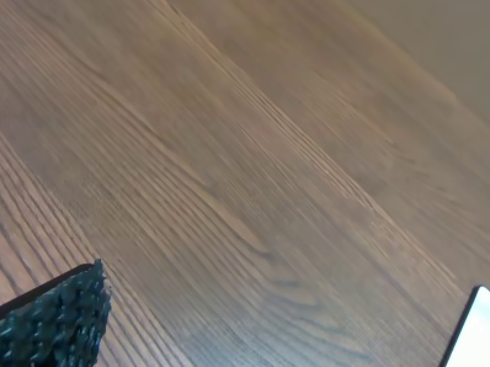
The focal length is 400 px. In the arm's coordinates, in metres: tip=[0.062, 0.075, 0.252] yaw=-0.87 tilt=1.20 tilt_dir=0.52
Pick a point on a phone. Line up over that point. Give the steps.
Phone: at (488, 342)
Going straight down, the gripper lands: below the image
Gap right in the image ≈ 0.353 m
Gap up in the image ≈ 0.082 m
Image right, in the arm's axes = (cos(yaw), sin(yaw)) = (cos(-0.87), sin(-0.87)) = (0.645, -0.764)
Image up, in the arm's axes = (-sin(yaw), cos(yaw)) = (0.764, 0.645)
Move = gap right · image right + gap up · image up = 0.353 · (0.645, -0.764) + 0.082 · (0.764, 0.645) = (0.290, -0.217) m
Goal = tip + move = (0.062, 0.075) + (0.290, -0.217) = (0.352, -0.142) m
Distance to move = √(0.290² + (-0.217)²) = 0.362 m
Lined up before moving (within 0.02 m)? 0.362 ≥ 0.02, so no
